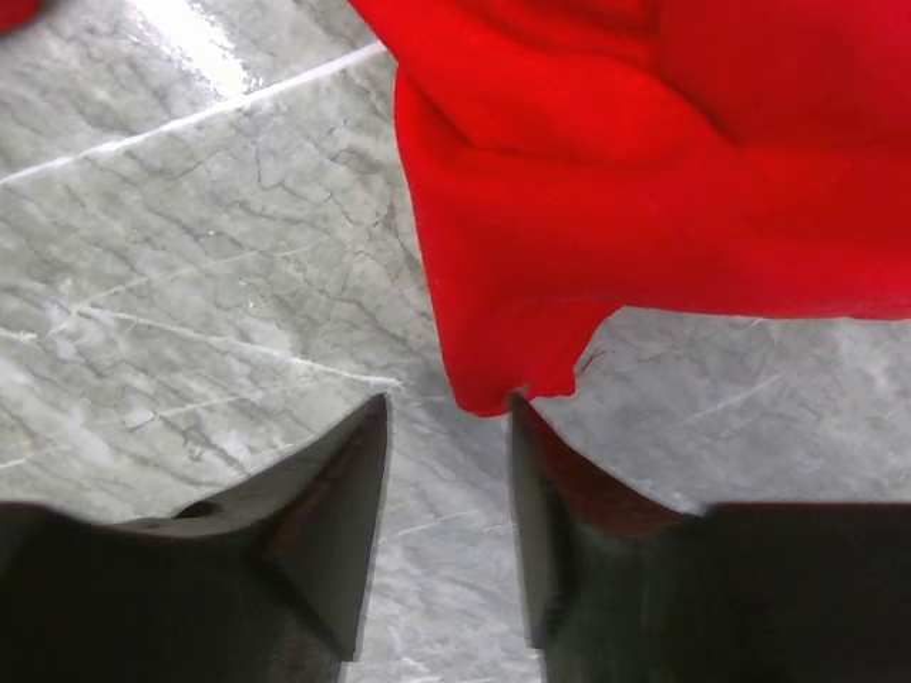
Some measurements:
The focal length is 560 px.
<question>Please estimate how far the red cloth at (678, 155) lies ahead of the gripper tips along its pointing axis. Use inches.</question>
<answer>0.4 inches.</answer>
<question>My fingers vs the red cloth at (678, 155): how far apart, left to right (inches)?</question>
<answer>Right by 1.7 inches.</answer>
